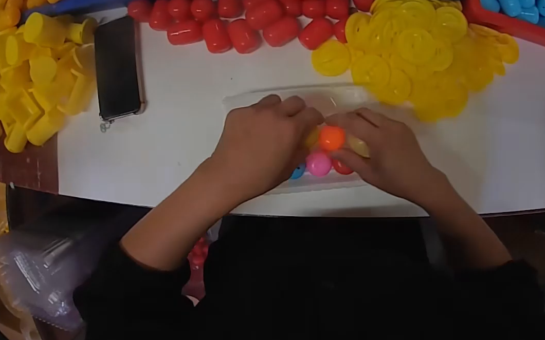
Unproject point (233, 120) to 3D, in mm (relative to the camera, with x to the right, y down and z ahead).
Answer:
(-36, -45, 289)

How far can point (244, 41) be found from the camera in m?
0.38

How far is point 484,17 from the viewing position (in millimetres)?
316

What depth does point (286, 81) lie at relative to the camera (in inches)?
15.93

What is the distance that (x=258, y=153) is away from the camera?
0.27m

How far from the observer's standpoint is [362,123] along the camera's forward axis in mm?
313

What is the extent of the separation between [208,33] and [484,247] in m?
0.43

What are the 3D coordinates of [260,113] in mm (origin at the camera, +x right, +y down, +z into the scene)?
(-12, -51, 284)

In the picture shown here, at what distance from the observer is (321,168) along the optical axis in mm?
374

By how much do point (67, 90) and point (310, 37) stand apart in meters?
0.36

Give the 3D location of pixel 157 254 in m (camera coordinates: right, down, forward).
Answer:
(-0.112, 0.082, 0.284)

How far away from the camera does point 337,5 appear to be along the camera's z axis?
0.37 metres

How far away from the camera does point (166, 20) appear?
374 mm

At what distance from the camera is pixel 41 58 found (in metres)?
0.33

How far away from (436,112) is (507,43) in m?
0.18
